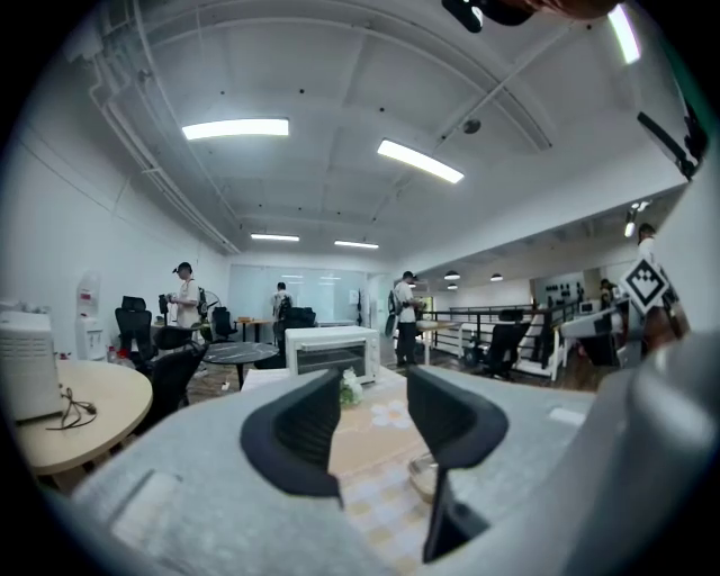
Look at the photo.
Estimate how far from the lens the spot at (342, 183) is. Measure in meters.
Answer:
Maybe 3.333 meters.
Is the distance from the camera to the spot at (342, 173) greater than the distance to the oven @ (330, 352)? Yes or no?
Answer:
yes
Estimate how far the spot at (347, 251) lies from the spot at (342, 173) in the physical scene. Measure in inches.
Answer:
About 109.1 inches, straight-line.
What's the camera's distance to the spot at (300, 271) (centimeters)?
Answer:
Somewhere near 496.6 centimeters.
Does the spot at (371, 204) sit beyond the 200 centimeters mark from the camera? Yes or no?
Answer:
yes
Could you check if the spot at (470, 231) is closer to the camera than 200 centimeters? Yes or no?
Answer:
no
